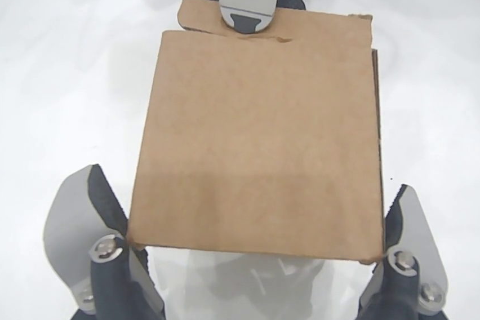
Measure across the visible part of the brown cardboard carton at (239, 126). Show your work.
Physical span ≈ 8.4 cm
Opposite edges: (145, 119), (379, 138)
Apparent span = √((379 − 145)² + (138 − 119)²) = 235 px
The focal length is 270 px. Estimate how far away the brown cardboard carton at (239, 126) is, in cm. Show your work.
Depth = focal length × physical span ÷ apparent span = 270 × 8.4 ÷ 235 = 9.7 cm
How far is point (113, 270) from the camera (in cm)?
7.4
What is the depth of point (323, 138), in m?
0.096
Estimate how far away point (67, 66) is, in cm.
18.9
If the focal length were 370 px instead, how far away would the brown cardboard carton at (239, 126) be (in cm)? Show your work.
Depth = focal length × physical span ÷ apparent span = 370 × 8.4 ÷ 235 = 13.2 cm
